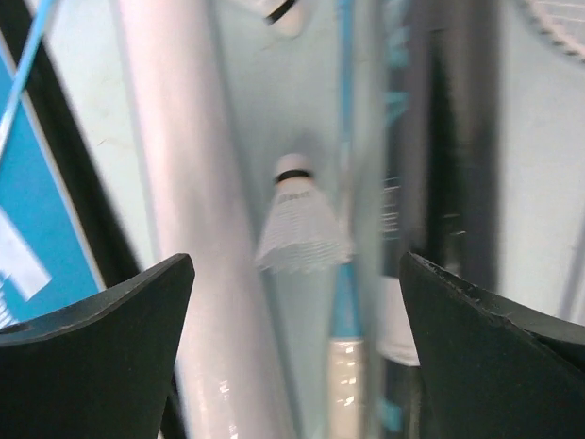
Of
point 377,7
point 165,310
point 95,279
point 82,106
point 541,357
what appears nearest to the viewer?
point 541,357

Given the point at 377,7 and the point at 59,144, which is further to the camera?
the point at 59,144

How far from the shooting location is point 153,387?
4.34 inches

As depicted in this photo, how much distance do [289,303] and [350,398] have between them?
0.244 ft

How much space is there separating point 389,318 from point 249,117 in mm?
178

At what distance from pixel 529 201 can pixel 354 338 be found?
14.6cm

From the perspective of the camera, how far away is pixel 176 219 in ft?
0.77

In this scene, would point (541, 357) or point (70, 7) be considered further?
point (70, 7)

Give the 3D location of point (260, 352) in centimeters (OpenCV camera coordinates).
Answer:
(-1.9, 8.2, 22.6)

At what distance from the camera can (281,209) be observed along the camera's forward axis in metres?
0.24

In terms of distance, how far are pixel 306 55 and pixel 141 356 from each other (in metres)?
0.24

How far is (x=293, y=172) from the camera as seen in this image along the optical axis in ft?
0.81

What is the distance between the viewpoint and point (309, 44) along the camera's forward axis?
0.897 feet

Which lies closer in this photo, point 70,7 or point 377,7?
point 377,7

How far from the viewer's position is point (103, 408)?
8.3cm

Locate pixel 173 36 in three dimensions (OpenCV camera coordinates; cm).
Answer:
(-7.6, -11.7, 23.6)

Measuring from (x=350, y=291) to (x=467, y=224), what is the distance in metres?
0.09

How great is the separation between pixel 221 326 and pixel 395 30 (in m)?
0.23

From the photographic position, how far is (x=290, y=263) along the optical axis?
25.5cm

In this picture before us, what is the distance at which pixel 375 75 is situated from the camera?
0.26 meters

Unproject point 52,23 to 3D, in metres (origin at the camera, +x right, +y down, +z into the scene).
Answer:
(-0.209, -0.171, 0.321)

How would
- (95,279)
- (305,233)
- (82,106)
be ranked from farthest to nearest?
(82,106), (95,279), (305,233)

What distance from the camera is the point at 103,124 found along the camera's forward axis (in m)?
0.31
